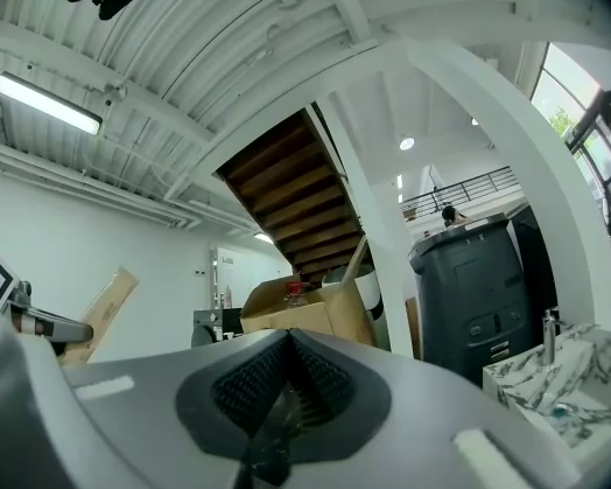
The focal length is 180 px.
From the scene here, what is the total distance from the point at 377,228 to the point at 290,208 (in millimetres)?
1547

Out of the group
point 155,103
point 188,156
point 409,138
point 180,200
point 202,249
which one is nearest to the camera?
point 155,103

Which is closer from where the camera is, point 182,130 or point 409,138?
point 182,130

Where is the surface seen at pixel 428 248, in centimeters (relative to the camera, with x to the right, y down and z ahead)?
(60.7, 1.6, 78.6)

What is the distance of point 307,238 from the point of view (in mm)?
2571

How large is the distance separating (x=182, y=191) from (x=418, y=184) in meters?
6.823

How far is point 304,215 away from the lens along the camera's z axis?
230.3 cm

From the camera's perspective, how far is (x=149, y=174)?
1.733m

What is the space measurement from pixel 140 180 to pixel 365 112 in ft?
15.564

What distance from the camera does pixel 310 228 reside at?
2359 mm

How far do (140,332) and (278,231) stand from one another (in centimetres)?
238.8

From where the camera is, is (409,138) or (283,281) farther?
(409,138)

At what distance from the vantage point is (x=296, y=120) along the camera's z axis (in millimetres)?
1542

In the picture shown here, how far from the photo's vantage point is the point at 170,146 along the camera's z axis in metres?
1.501

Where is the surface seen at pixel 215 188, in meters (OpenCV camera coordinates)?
(-1.140, -0.720, 2.019)

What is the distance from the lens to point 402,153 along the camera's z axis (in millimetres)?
5132

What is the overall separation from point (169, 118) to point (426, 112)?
5621 millimetres

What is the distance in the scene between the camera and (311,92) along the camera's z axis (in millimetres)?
1170

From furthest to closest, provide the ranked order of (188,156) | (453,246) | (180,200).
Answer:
(180,200) > (188,156) > (453,246)

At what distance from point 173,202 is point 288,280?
6.475 feet

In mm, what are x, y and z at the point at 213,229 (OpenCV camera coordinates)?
(-1760, -297, 3131)

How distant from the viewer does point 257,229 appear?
335.5 centimetres

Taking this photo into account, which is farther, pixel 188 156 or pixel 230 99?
pixel 188 156
